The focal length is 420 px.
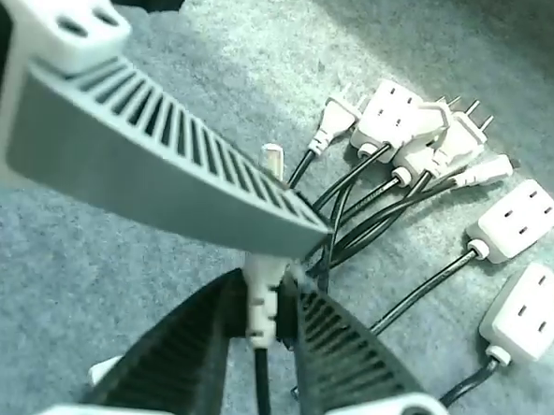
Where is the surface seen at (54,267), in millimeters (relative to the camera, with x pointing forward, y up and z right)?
(217, -30, -111)

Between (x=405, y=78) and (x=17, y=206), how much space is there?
25.2 cm

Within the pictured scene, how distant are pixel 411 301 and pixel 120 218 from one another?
0.535ft

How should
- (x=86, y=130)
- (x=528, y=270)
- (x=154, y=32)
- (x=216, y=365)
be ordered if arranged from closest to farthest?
(x=86, y=130) < (x=216, y=365) < (x=528, y=270) < (x=154, y=32)

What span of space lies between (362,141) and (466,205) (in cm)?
7.7

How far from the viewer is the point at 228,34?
0.289m

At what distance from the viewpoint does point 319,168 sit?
0.840 feet

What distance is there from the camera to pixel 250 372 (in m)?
0.207

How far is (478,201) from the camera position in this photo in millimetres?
260

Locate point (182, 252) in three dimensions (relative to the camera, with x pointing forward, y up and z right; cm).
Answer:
(22.6, -2.4, -5.0)

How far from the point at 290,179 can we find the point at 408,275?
86 millimetres

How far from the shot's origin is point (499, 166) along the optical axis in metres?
0.247

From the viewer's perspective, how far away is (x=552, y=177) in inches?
10.82

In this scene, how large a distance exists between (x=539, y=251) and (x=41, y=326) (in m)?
0.276

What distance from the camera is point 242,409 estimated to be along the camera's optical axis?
0.200m

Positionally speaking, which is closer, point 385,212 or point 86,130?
point 86,130

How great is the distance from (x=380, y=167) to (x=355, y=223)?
43mm

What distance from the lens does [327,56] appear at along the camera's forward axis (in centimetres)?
29.2

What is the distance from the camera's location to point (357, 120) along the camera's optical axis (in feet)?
0.859

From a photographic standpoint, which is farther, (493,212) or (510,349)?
(493,212)

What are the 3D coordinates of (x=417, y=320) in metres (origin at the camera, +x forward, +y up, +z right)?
(0.226, -0.061, 0.076)

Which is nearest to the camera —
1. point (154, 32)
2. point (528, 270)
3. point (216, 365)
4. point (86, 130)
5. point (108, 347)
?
point (86, 130)
